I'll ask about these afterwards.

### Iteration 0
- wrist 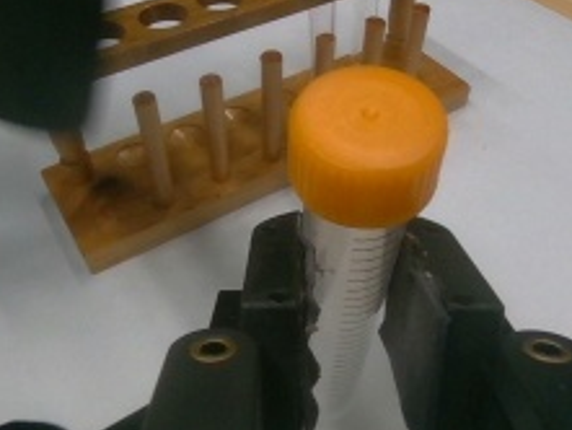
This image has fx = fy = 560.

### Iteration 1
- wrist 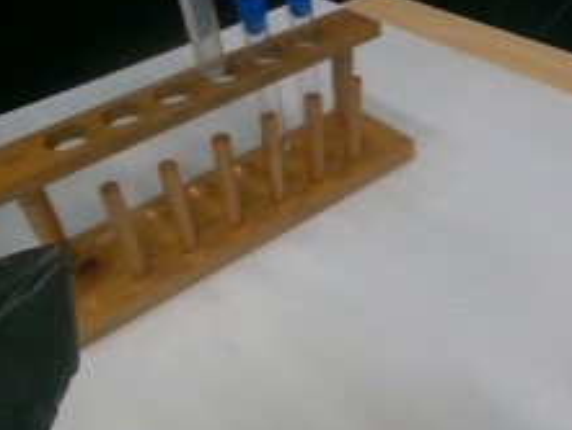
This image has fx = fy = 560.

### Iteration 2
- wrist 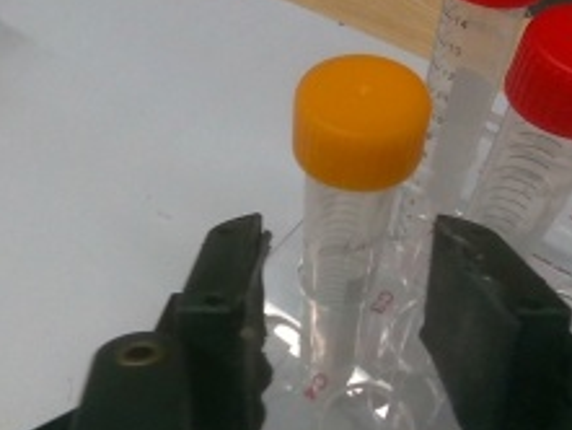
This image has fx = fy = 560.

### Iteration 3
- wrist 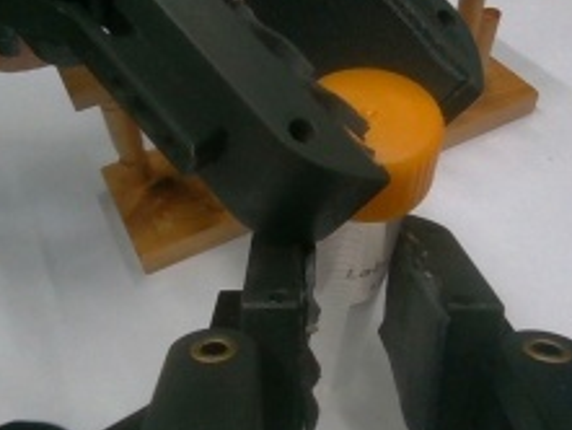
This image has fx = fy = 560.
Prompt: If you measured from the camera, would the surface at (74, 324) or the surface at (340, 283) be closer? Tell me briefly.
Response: the surface at (340, 283)

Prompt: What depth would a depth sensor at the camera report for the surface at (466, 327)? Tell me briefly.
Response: Approximately 73 mm.

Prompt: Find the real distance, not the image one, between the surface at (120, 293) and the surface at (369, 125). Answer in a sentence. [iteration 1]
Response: It's about 200 mm.

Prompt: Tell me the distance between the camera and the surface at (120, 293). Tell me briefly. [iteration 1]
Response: Roughly 290 mm.

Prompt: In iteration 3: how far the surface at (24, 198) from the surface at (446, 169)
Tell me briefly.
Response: 228 mm or so.

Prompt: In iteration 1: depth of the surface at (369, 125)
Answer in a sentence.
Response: I'd say 388 mm.

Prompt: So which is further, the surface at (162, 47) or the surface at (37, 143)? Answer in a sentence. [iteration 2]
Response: The surface at (162, 47) is farther.

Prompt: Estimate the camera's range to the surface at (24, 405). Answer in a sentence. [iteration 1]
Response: I'd say 73 mm.

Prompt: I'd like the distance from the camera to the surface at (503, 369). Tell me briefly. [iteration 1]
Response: 253 mm or so.

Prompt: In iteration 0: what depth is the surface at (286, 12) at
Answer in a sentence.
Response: The surface at (286, 12) sits about 269 mm away.

